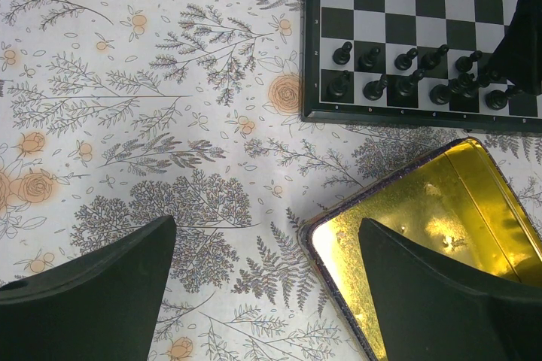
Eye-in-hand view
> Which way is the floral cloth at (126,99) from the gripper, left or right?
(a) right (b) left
(b)
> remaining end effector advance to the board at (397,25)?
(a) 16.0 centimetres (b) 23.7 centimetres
(b)
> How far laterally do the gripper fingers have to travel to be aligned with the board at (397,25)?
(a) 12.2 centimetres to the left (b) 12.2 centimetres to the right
(b)
